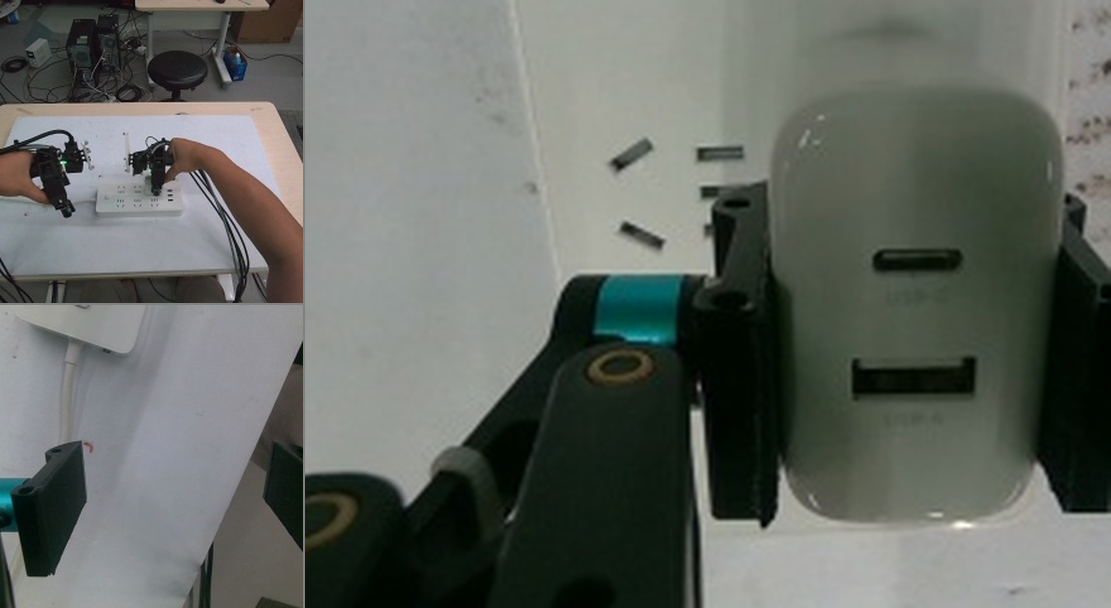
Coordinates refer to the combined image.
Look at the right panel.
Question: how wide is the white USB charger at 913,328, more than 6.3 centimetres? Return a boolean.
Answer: false

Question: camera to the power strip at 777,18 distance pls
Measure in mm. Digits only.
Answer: 115

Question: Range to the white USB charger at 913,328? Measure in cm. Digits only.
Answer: 8.7

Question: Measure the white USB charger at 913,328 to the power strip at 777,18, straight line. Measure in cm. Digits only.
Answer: 5.5

